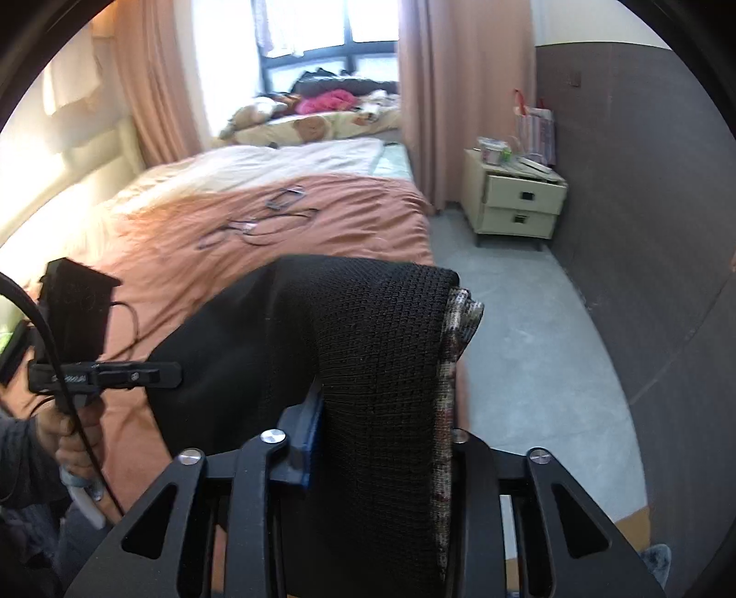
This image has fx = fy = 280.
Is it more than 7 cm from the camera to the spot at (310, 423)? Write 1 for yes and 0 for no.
1
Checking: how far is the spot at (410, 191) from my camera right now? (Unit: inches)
Approx. 29.7 in
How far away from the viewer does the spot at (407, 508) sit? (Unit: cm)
Approx. 6.9 cm
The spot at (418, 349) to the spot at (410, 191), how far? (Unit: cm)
Approx. 76.9 cm
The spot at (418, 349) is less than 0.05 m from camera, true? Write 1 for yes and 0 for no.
0
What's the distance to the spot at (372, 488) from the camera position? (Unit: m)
Approx. 0.076 m
